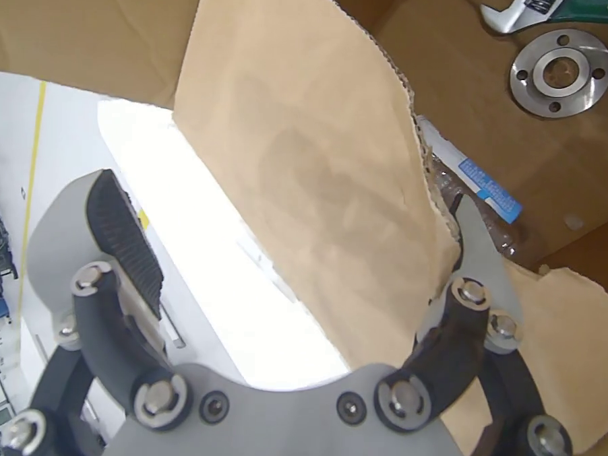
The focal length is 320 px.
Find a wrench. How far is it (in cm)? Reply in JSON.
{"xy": [538, 1], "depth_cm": 20.4}
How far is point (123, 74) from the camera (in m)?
0.19
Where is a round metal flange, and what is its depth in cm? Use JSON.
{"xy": [548, 92], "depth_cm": 21.1}
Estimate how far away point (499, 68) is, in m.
0.23
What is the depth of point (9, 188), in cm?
338.5
